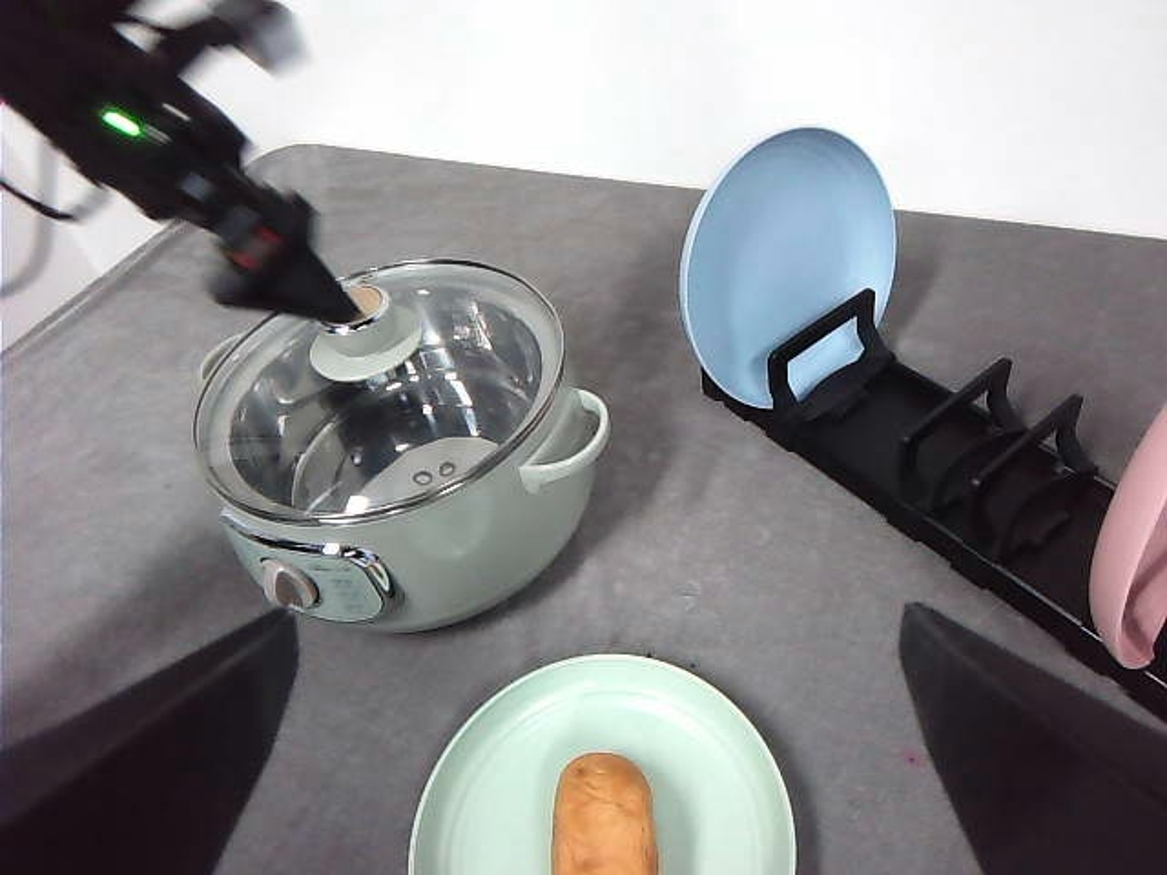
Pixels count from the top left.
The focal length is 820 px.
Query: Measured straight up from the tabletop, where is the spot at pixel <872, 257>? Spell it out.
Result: Three inches
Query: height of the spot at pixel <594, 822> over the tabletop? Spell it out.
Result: Two inches
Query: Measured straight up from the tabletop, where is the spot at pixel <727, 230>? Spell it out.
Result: Six inches
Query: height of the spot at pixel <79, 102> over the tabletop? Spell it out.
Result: Fourteen inches
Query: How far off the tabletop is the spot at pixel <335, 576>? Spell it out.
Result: Four inches
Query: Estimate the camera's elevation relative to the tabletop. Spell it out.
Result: Nineteen inches
